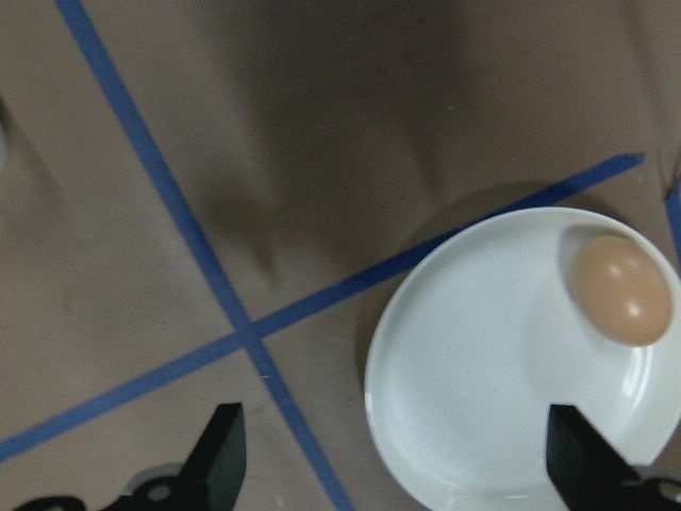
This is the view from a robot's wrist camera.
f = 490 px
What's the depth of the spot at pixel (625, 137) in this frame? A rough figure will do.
252 millimetres
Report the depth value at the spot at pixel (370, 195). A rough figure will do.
241 millimetres
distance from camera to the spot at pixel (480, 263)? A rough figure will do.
252 millimetres
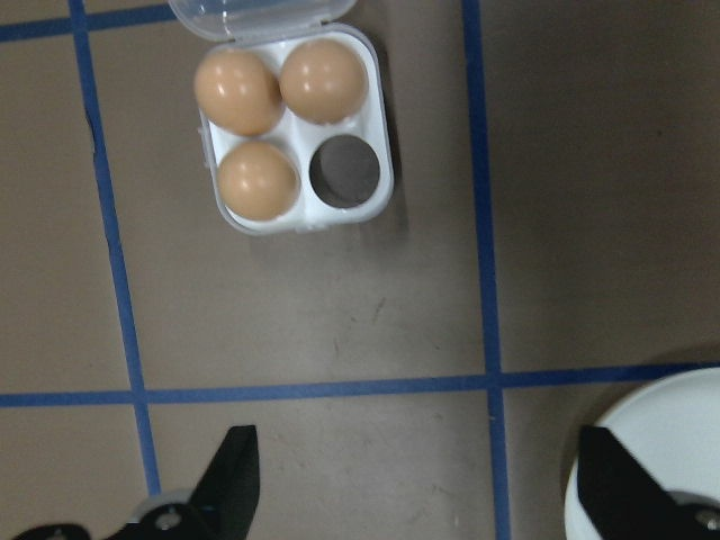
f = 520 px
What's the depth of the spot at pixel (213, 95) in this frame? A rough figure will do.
263 millimetres
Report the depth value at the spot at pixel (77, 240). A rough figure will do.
345 millimetres
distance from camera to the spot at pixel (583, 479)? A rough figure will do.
137 millimetres
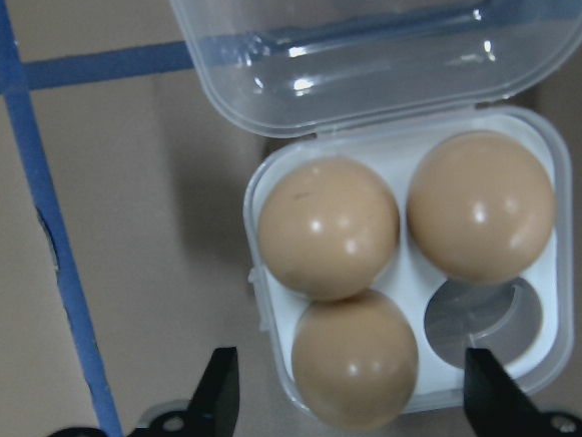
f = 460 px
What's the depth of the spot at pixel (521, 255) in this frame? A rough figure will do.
125 millimetres
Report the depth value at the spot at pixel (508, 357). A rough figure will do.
172 millimetres
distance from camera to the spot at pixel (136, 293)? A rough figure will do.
196 millimetres
